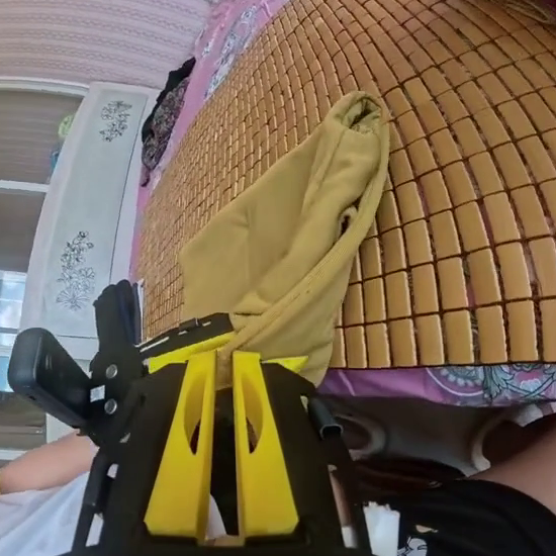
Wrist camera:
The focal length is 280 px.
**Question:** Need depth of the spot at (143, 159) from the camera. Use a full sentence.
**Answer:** Relative to the camera, the spot at (143, 159) sits at a depth of 1.64 m.

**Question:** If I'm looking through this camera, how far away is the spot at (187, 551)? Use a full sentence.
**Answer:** From the viewpoint of this photo, the spot at (187, 551) is 0.03 m away.

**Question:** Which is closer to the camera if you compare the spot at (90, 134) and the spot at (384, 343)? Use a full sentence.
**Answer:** From the camera's viewpoint, the closer of the spot at (90, 134) and the spot at (384, 343) is the spot at (384, 343).

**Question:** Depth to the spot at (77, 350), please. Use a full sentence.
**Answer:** The spot at (77, 350) is at a depth of 1.28 m.

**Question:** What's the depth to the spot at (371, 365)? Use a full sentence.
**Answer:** In this image, the depth of the spot at (371, 365) is roughly 0.29 m.

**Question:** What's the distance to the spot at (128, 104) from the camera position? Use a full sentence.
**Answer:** The range from the camera to the spot at (128, 104) is 1.88 m.

